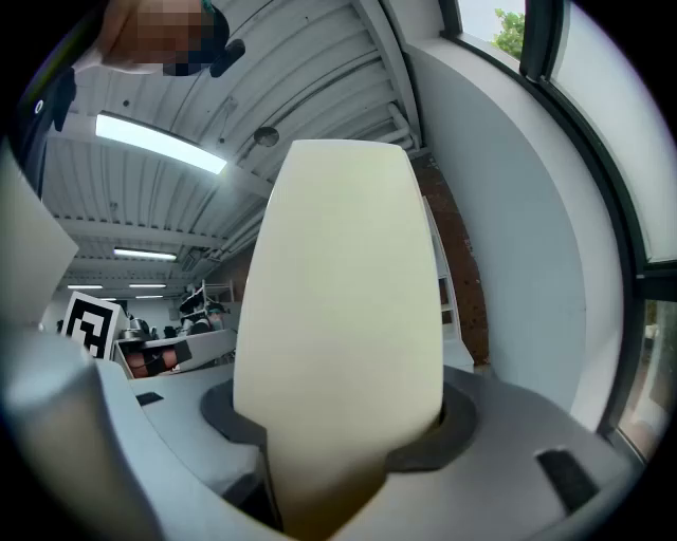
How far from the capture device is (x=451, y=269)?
1.316 metres

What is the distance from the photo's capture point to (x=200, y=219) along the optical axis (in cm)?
218.9

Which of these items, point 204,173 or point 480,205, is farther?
point 204,173

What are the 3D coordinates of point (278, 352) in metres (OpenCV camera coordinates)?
(-0.022, 0.030, 0.053)

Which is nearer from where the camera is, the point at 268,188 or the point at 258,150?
the point at 258,150

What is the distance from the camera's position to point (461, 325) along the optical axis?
48.16 inches

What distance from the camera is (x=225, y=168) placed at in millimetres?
1359

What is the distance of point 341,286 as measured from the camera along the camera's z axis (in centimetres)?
6.1

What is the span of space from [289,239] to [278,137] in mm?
1487

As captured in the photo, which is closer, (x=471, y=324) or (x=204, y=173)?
(x=471, y=324)

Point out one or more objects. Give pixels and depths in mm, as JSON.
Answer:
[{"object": "board", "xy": [339, 297], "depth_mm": 59}]

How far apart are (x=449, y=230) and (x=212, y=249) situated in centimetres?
415.1

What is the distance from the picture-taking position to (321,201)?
7.4 cm

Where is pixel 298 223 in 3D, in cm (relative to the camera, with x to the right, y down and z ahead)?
(-1.9, -2.1, 7.0)

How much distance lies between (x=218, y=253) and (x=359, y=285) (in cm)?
360.2

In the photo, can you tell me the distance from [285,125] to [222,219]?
200.8cm

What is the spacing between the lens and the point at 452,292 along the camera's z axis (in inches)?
41.07

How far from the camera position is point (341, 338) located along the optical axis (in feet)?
0.180
